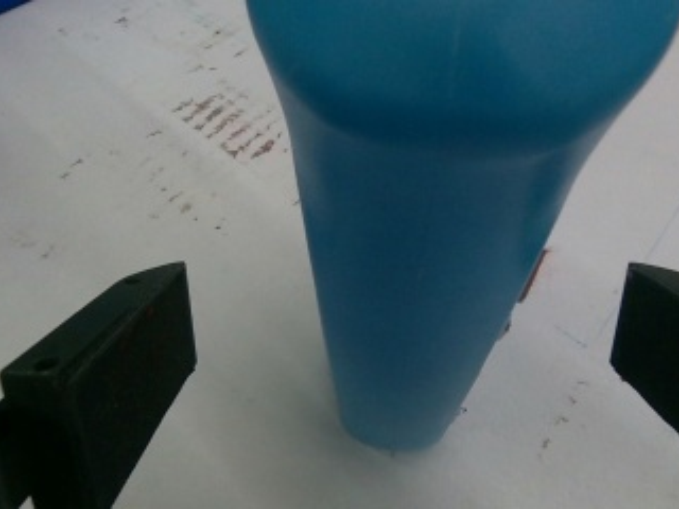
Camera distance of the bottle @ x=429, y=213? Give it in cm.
5.5 centimetres
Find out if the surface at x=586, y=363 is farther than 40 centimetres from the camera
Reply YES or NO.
NO
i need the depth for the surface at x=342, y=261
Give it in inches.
2.9 inches
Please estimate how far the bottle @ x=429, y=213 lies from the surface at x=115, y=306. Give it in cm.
5.5 centimetres
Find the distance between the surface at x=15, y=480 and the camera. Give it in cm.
6.2 centimetres
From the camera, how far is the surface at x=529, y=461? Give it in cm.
16.5 centimetres
